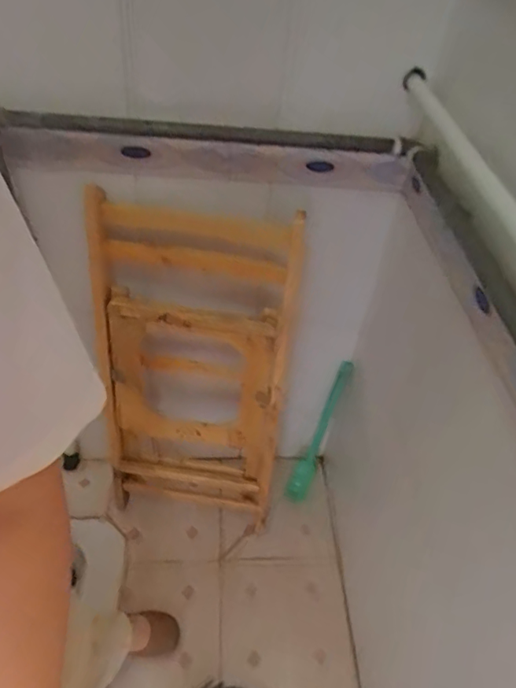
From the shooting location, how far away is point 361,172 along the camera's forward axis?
93.5cm

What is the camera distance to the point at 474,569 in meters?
1.229

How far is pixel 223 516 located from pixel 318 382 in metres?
0.424

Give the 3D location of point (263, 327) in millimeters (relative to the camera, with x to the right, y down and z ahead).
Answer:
(10, -31, 1018)

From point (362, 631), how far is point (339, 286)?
0.812m

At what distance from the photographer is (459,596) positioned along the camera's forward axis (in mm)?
1213

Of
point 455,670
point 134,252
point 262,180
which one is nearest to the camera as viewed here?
point 262,180

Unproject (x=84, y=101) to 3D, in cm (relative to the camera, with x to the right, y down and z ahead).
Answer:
(-31.9, -44.4, 96.2)

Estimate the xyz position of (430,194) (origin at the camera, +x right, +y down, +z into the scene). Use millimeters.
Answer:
(276, -238, 836)

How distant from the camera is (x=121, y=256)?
1012 millimetres

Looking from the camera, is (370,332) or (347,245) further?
(370,332)

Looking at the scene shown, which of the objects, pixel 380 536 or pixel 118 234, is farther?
pixel 380 536

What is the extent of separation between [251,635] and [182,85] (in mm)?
1196

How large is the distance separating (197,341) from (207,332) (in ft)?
0.120

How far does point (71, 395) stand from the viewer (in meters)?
0.309

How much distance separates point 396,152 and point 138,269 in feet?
1.704

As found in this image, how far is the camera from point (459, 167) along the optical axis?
70.0 cm

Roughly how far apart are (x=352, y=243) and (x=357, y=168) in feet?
0.635

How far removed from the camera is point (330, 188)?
38.72 inches

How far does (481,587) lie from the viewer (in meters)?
1.198

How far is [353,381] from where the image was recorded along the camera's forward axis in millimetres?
1427

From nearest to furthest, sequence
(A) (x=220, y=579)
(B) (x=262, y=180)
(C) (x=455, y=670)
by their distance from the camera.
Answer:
(B) (x=262, y=180), (C) (x=455, y=670), (A) (x=220, y=579)
